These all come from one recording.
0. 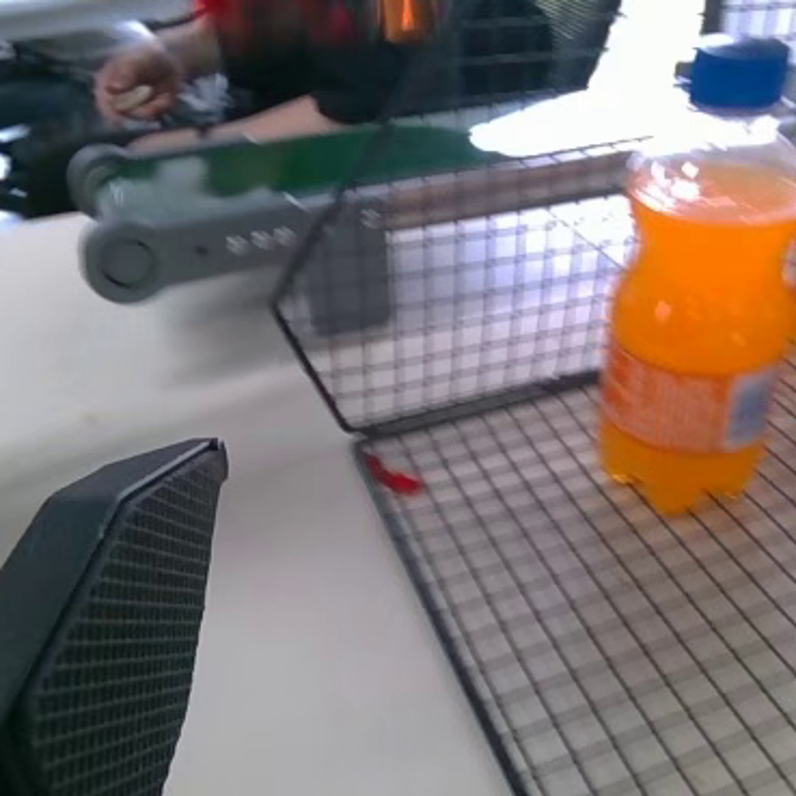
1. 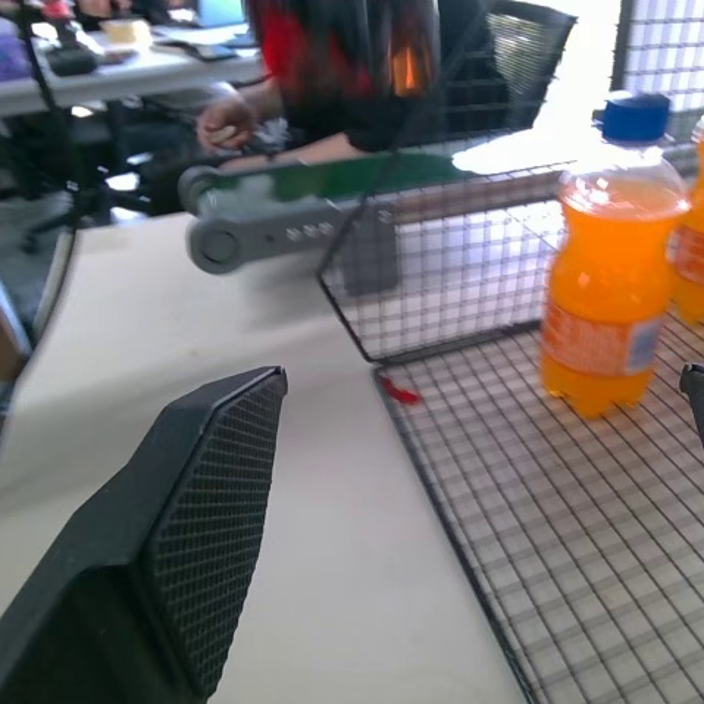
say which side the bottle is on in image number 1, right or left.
Right

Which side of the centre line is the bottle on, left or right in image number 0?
Right

